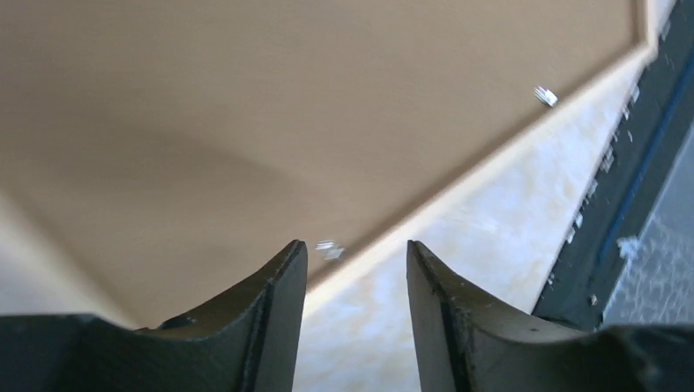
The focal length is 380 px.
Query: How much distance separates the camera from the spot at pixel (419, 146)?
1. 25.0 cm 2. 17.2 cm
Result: 1
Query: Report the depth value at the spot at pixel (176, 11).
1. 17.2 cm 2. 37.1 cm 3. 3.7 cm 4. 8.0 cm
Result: 1
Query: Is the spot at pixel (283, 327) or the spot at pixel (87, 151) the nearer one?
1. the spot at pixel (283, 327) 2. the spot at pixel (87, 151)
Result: 1
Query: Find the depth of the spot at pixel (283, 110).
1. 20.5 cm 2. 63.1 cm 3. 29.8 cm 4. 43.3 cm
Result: 1
